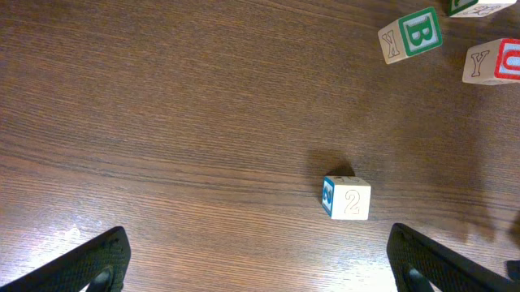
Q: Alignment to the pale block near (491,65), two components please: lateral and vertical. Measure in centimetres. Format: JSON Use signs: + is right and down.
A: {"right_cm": 18.4, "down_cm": -3.9}
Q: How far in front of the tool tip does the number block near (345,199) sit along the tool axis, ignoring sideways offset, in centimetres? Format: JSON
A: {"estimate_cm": 10.1}
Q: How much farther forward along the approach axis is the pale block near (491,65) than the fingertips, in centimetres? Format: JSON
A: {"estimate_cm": 14.4}
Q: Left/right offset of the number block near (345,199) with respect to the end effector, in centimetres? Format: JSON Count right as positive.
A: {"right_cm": 6.9}
